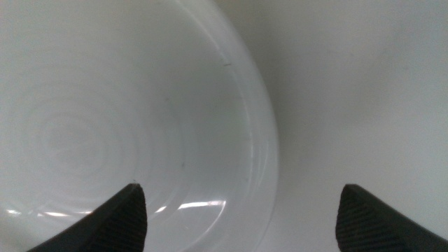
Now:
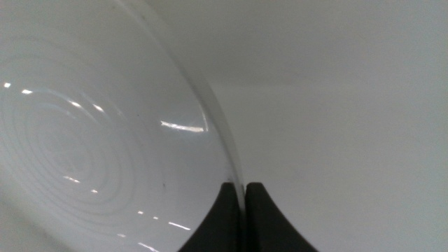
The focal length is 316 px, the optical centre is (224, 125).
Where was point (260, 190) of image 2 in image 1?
on the gripper
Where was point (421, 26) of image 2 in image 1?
out of view
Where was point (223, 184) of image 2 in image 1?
on the gripper
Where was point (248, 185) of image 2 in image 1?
on the gripper
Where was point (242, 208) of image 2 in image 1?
on the gripper
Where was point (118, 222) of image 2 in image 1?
out of view
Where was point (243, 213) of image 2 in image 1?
on the gripper
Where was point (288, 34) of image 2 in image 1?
out of view
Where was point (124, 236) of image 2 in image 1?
out of view
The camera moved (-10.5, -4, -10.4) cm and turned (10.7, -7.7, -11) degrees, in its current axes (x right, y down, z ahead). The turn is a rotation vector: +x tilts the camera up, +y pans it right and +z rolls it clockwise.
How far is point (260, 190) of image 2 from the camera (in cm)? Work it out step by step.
Match in image 1: it moves with the camera, so can't triangulate
Depth: about 11.1 cm
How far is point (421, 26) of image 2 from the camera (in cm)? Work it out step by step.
Match in image 1: out of view, so can't triangulate
Depth: about 21.6 cm
